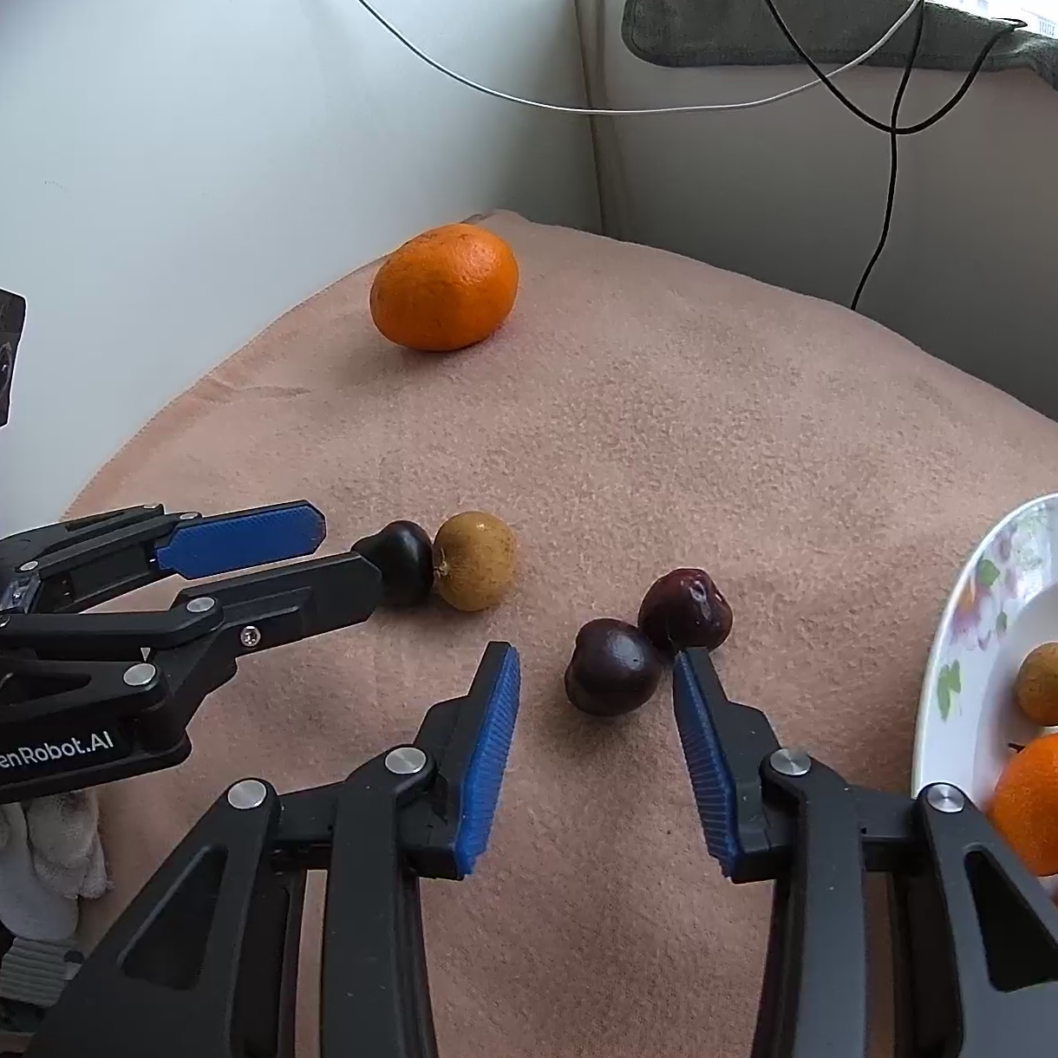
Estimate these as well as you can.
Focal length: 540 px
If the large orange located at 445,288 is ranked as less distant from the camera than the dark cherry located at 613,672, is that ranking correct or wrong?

wrong

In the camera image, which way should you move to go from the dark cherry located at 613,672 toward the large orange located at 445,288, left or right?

left

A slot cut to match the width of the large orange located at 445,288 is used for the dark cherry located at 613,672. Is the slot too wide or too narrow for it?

too wide

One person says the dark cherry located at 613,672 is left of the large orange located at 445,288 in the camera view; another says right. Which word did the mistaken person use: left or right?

left

